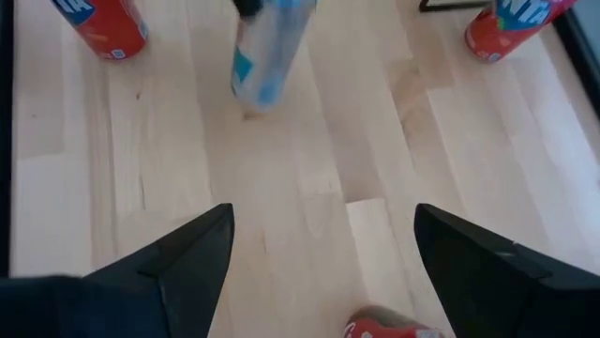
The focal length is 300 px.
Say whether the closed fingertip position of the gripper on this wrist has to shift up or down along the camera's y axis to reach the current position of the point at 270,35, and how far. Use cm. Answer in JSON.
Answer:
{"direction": "up", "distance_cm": 11.4}

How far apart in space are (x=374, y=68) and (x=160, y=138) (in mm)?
273

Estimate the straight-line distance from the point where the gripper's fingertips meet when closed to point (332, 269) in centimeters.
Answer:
22.7

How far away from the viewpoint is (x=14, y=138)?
0.313 metres

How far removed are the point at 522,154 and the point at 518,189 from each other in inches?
1.88

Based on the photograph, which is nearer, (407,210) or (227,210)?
(227,210)

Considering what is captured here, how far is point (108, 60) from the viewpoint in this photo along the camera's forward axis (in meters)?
0.347

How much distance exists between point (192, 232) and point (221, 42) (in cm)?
34.6

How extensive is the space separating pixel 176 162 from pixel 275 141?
10.9 centimetres

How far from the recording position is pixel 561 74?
0.428 m

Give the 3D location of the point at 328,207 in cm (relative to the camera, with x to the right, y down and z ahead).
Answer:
(3.2, 4.2, 33.5)

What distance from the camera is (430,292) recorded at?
32.4cm

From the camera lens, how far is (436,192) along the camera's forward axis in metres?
0.356

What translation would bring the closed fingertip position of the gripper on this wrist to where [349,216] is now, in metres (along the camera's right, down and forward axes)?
(0.044, 0.033, 0.226)

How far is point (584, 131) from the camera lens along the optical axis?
1.334ft

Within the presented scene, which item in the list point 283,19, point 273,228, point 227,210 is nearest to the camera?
point 227,210

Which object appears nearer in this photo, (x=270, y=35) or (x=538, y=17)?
(x=270, y=35)

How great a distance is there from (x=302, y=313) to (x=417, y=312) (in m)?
0.122

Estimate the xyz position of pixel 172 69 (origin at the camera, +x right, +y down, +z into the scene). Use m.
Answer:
(-0.149, -0.116, 0.355)

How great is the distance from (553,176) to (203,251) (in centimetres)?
46.2

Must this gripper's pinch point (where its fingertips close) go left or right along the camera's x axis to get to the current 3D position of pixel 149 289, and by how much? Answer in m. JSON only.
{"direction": "left", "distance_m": 0.038}

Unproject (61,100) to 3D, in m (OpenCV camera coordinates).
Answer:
(-0.260, -0.074, 0.329)

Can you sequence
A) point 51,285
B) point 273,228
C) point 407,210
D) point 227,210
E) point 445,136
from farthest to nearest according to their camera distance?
1. point 445,136
2. point 407,210
3. point 273,228
4. point 227,210
5. point 51,285

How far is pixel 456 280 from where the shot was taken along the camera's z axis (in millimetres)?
86

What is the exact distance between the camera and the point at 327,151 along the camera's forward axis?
13.86 inches

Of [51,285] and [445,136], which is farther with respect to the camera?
[445,136]

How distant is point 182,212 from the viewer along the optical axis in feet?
1.030
